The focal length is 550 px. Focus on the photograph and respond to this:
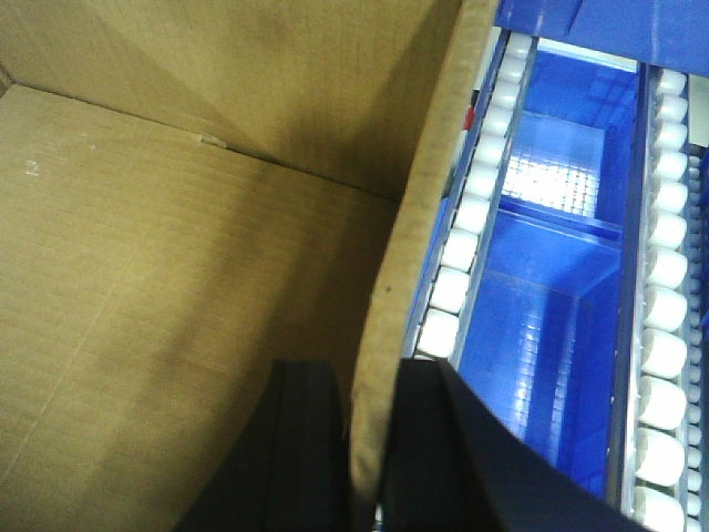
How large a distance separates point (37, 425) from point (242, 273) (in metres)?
0.121

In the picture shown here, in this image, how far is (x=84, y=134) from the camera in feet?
1.132

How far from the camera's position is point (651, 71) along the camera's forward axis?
546 mm

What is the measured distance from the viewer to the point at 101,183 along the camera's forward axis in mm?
330

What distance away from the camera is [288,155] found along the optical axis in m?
0.329

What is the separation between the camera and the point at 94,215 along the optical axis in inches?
12.57

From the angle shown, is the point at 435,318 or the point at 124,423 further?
the point at 435,318

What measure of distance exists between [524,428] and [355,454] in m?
0.896

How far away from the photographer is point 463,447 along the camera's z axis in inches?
3.19

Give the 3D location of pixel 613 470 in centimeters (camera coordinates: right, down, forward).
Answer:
(16.4, 14.1, 34.9)

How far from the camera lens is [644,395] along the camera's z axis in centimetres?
34.5

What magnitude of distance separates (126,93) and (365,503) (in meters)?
0.310

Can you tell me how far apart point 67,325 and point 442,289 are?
0.775 ft

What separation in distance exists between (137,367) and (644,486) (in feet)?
0.991

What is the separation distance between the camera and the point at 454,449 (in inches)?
3.34

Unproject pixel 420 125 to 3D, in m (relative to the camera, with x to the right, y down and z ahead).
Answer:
(0.033, -0.060, 0.268)

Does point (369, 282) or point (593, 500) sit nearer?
point (593, 500)

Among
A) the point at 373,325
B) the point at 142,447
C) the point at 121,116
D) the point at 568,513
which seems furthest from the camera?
the point at 121,116

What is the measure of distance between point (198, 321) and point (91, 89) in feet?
0.543

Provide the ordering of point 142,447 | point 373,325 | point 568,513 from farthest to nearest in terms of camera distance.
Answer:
point 142,447
point 373,325
point 568,513

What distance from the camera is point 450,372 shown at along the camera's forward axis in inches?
4.06

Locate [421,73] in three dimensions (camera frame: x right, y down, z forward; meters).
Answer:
(0.029, -0.076, 0.238)
